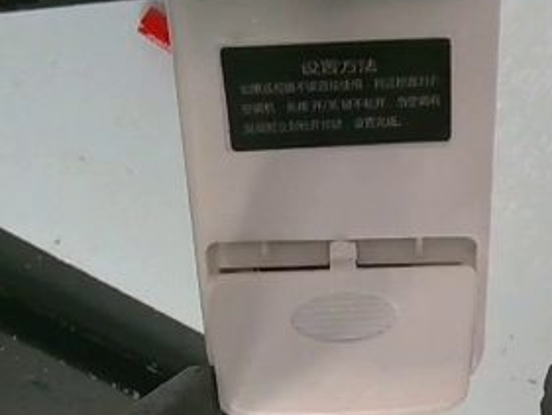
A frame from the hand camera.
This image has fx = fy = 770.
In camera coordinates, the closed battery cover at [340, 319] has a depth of 6 inches.
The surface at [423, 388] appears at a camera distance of 6 inches.
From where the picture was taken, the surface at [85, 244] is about 13 inches away.
